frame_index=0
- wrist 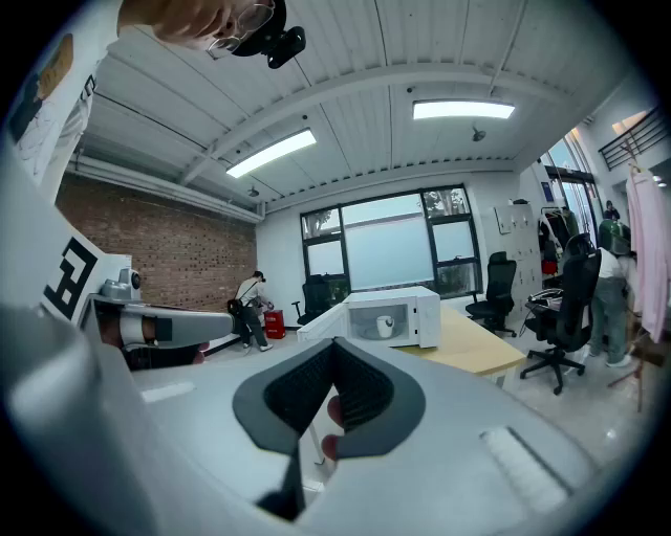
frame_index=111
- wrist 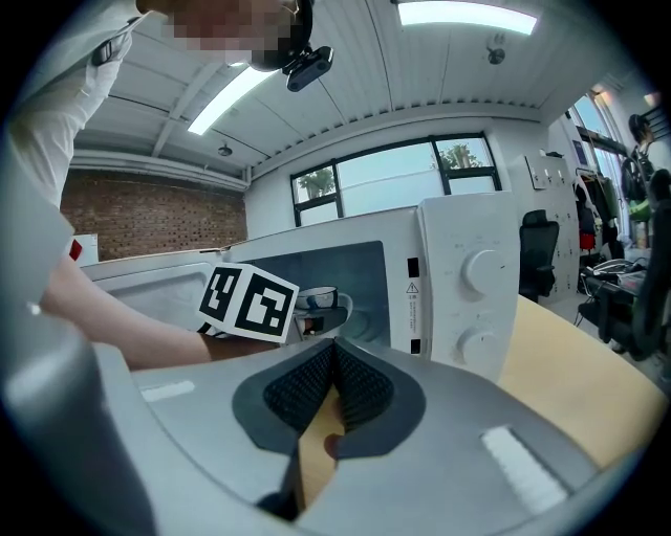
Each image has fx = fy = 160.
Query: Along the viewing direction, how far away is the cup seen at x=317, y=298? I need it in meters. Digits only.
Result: 0.25
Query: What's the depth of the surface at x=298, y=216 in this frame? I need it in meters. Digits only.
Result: 2.91
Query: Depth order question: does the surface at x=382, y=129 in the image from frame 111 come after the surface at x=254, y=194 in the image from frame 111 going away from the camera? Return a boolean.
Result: false
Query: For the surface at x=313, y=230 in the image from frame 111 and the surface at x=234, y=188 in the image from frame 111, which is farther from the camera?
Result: surface at x=234, y=188 in the image from frame 111
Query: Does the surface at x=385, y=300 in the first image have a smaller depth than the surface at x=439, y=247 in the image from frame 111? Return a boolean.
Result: false
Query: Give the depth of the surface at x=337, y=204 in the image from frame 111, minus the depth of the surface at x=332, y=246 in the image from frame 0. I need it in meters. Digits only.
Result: -0.69
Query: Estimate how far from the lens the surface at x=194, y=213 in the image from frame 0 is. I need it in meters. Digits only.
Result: 2.13
